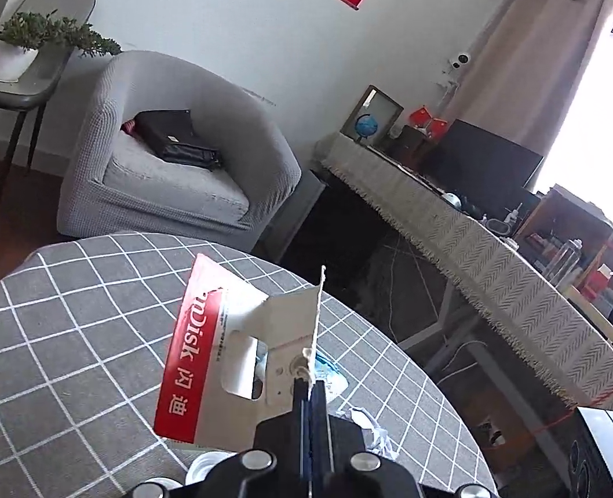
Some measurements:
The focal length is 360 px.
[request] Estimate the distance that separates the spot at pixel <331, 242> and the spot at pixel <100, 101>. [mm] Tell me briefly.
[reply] Best guess: 1225mm.
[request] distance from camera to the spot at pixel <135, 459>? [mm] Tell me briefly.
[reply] That's 149mm.
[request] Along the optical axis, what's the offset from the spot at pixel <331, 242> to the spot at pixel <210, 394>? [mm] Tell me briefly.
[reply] I'd say -1594mm.
